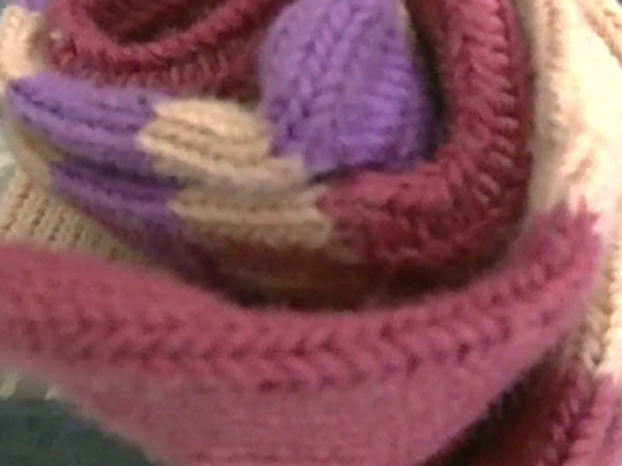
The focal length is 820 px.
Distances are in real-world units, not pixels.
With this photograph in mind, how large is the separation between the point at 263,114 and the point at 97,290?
0.015 m

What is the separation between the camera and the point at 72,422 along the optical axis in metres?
0.375

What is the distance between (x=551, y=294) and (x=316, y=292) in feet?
0.053

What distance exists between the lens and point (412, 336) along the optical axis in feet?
0.153

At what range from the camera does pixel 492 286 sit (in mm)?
48

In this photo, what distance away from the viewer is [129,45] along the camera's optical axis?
6.4cm

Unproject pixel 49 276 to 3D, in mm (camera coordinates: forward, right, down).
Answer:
(51, -15, 3)

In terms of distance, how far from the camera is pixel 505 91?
51 mm

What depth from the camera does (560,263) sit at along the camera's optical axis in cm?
4.8

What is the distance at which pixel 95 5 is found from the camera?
62 millimetres

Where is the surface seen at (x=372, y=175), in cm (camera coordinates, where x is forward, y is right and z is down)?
(5.1, 0.4, -0.4)

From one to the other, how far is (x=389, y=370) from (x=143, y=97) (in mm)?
25

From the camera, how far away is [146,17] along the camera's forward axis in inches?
2.52

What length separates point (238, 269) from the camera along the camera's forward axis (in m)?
0.056

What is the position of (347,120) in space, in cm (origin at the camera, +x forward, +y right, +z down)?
(5.1, 0.2, -0.7)

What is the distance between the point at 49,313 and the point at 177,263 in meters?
0.011

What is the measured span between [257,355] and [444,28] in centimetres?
2.5
